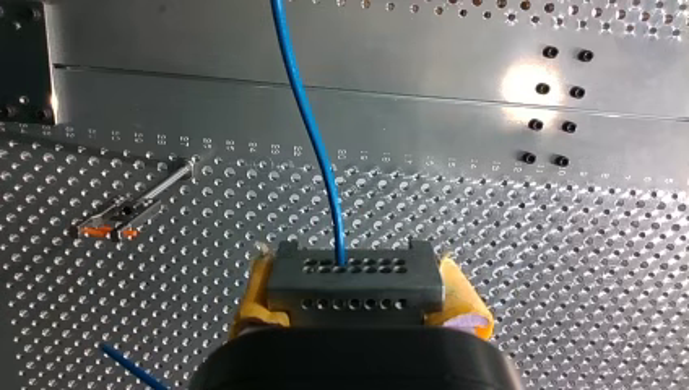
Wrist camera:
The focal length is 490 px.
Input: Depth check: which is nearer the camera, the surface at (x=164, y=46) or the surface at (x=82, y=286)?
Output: surface at (x=164, y=46)
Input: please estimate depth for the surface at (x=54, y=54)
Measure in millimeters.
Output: 410
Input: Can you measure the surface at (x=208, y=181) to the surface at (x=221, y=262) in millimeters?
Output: 82
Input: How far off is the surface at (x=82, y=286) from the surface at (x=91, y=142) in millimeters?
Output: 145
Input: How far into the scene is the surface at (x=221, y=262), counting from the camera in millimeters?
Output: 474
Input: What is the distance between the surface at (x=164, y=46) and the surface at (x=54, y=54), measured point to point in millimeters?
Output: 93
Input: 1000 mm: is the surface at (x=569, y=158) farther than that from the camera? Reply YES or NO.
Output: NO.
